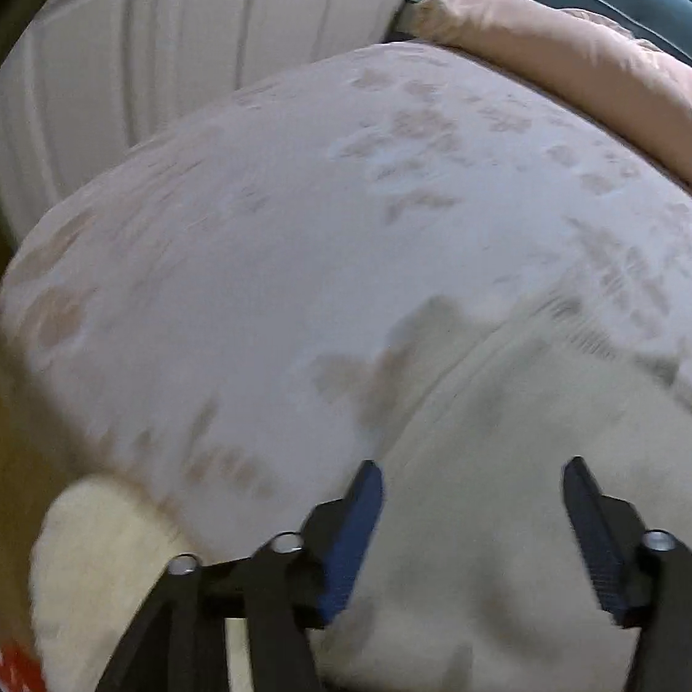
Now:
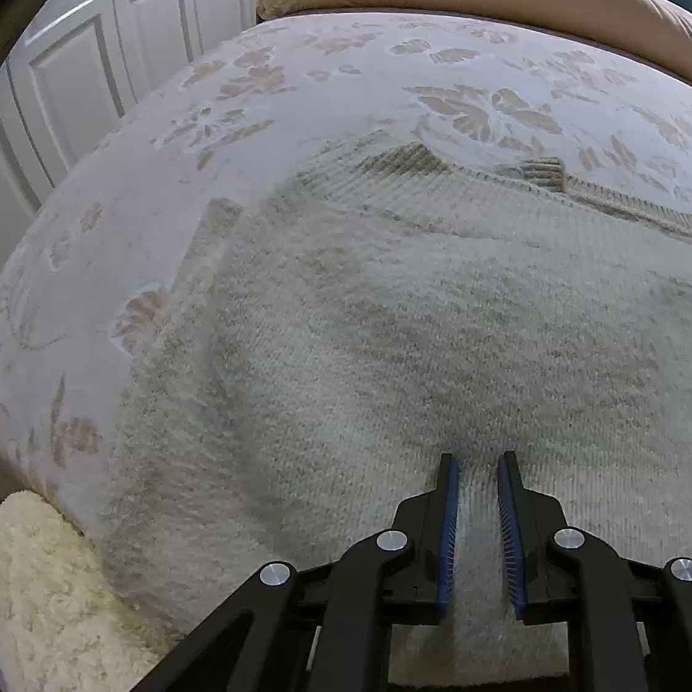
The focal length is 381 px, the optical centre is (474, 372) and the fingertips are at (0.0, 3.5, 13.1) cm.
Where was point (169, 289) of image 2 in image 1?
[370, 367]
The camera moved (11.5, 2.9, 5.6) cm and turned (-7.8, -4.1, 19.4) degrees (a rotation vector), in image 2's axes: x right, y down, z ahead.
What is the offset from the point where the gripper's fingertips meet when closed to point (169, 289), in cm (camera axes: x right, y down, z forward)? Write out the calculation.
Same point in image 1: (370, 367)
Lens distortion: too large to triangulate
Estimated depth: about 15.0 cm
Right of the camera: about -16.2 cm
Down from the camera: about -4.4 cm
Offset = (right, down, depth) - fingertips = (-16.2, -4.4, 15.0) - (0.0, 3.5, 13.1) = (-16.2, -7.9, 1.9) cm
Would the fingertips close on that exact spot? no
